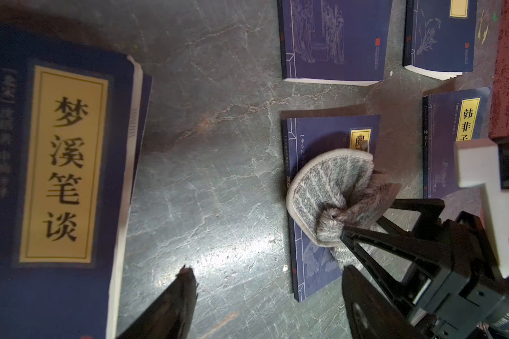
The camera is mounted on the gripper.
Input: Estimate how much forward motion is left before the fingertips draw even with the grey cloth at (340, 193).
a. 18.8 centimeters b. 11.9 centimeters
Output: b.
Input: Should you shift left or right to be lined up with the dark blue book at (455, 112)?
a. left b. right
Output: b.
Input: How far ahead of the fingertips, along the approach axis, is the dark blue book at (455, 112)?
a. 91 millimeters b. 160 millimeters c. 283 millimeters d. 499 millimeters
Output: c.
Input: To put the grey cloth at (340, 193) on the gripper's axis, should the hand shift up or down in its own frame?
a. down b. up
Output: a.
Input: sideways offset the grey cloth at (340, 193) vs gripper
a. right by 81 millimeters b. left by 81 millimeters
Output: a.
